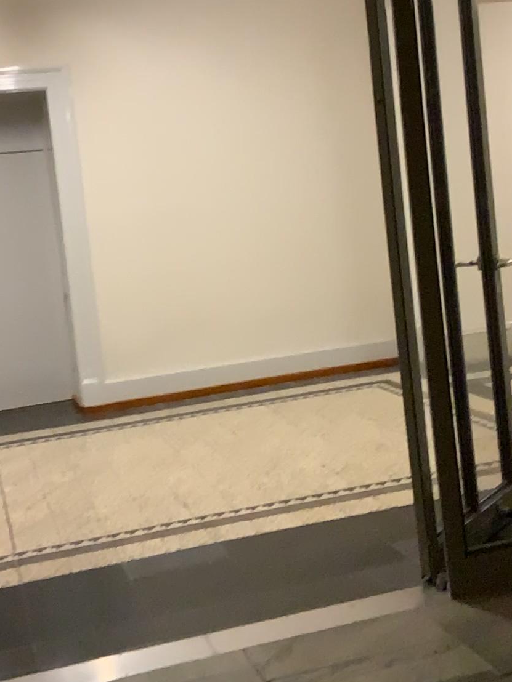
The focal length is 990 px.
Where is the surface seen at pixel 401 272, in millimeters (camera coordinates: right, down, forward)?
(496, -236, 3375)

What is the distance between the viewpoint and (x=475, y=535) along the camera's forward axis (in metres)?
3.54

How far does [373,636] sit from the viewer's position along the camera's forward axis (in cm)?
319

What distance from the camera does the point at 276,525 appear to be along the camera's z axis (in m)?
4.27

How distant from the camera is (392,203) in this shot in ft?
10.9

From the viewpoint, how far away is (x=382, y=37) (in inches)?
128

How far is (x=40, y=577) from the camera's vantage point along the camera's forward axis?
12.8 feet

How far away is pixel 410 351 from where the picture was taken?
3407 mm

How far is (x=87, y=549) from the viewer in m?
4.20

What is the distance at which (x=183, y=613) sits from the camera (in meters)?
3.48
